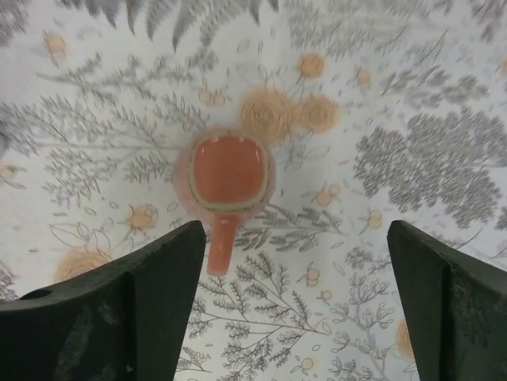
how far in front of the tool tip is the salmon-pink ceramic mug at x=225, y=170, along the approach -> 41 mm
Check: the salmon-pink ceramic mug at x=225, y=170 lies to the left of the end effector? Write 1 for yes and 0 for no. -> 1
